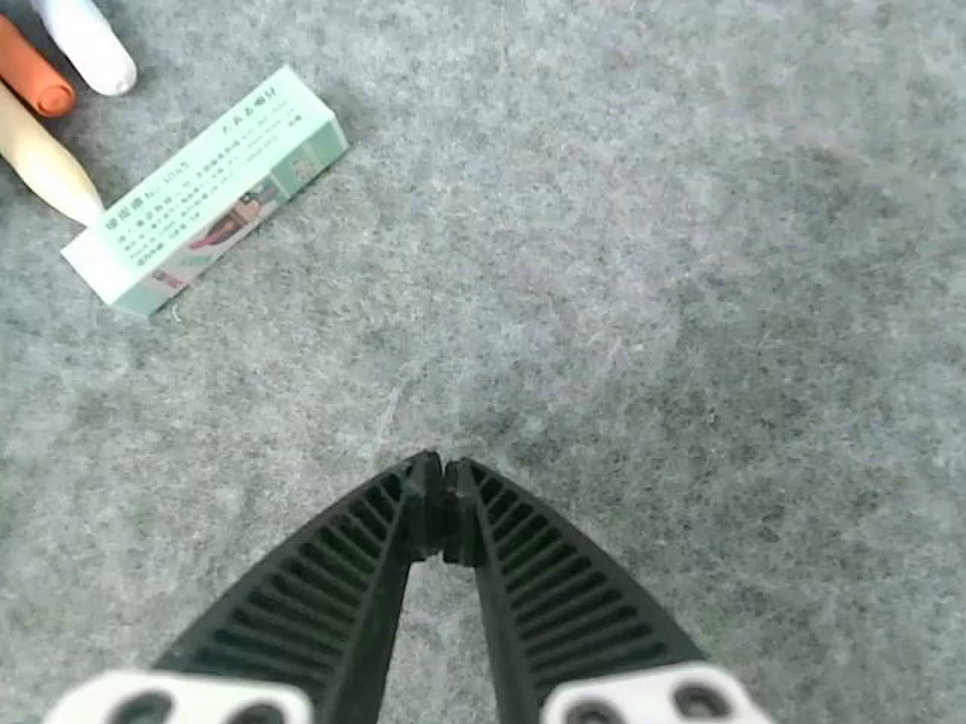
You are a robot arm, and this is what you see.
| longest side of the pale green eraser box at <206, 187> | 0.058 m |
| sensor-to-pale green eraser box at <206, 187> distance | 0.134 m |
